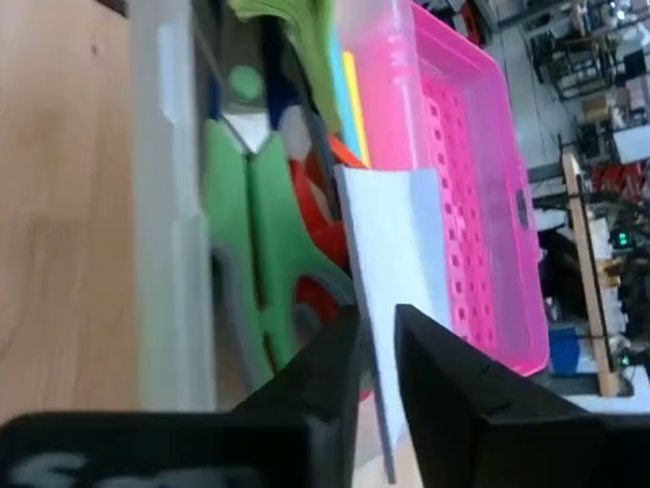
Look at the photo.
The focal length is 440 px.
Check whether the distance from the camera to pixel (576, 56) exceeds 3000 millimetres. Answer yes or no.

Yes.

Need to know the nearer one: pixel (484, 129) or pixel (100, 365). Answer in a sentence.

Comparing pixel (484, 129) and pixel (100, 365), the smaller distance from the camera belongs to pixel (100, 365).

What's the spatial distance between pixel (180, 144) and pixel (574, 44)? Answer in a sentence.

A string stretched from pixel (180, 144) to pixel (574, 44) would measure 5083 millimetres.

Any idea how far pixel (471, 60) is from pixel (576, 56)? Answer in a sentence.

The 3D distance between pixel (471, 60) and pixel (576, 56) comes to 4817 millimetres.

please estimate depth for pixel (574, 44)
Answer in a sentence.

Seen from the camera, pixel (574, 44) lies at a depth of 4140 millimetres.

the depth at pixel (471, 60)? Answer in a sentence.

From where the picture was taken, pixel (471, 60) is about 297 millimetres away.

how about pixel (526, 130), is it farther than 2000 millimetres from the camera
Answer yes or no.

Yes.

